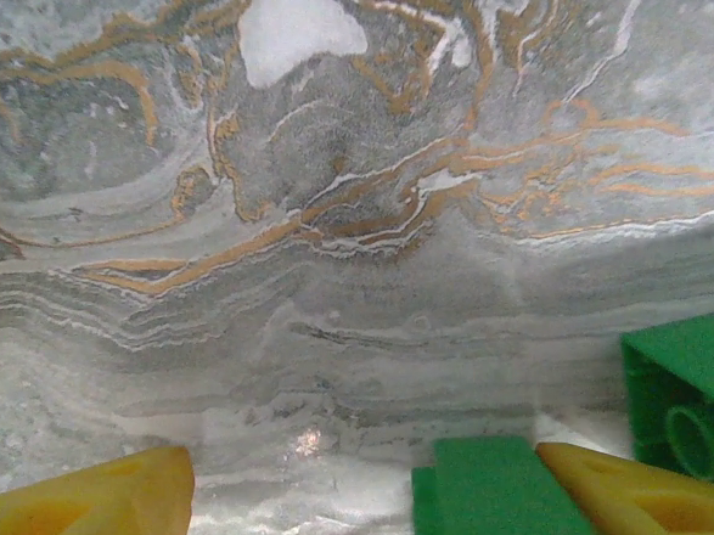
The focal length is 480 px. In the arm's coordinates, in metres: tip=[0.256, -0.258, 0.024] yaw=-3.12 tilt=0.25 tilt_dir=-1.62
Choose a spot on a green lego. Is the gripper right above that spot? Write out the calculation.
Green lego: pixel (493, 512)
Where the gripper would land: (358, 450)
Error right in the image ≈ 0.020 m
Error up in the image ≈ 0.007 m (measured in the arm's xy plane; from this camera angle, the point appears below the landing spot)
Image right, in the arm's axes = (cos(yaw), sin(yaw)) = (cos(-3.12), sin(-3.12)) = (-1.000, -0.022)
Image up, in the arm's axes = (-sin(yaw), cos(yaw)) = (0.022, -1.000)
Move = error right × image right + error up × image up = 0.020 × (-1.000, -0.022) + 0.007 × (0.022, -1.000) = (-0.020, -0.007) m
Goal = tip + move = (0.256, -0.258) + (-0.020, -0.007) = (0.236, -0.265) m
Length of the move = √((-0.020)² + (-0.007)²) = 0.021 m
Lined up (within 0.02 m)? 0.021 ≥ 0.02, so no
